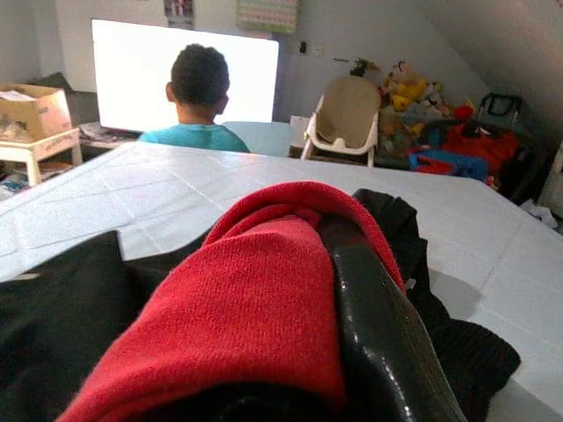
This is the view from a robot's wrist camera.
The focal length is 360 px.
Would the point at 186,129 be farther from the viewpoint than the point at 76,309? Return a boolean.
True
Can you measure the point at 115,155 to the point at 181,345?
0.652 meters.
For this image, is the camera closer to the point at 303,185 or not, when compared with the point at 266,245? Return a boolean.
False
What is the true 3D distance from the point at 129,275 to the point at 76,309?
0.038 meters.
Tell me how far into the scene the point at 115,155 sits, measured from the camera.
0.632 meters.
